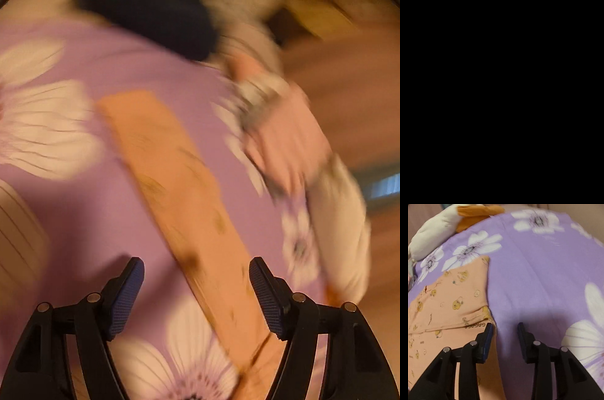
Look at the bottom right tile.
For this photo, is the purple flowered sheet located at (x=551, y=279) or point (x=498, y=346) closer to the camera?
point (x=498, y=346)
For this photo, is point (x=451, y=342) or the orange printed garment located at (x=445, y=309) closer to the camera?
point (x=451, y=342)
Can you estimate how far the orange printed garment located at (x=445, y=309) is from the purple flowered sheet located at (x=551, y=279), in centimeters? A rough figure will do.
20 cm
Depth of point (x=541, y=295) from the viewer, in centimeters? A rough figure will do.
13 cm
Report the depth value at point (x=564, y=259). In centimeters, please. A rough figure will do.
16 cm
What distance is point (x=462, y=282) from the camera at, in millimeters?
174 mm
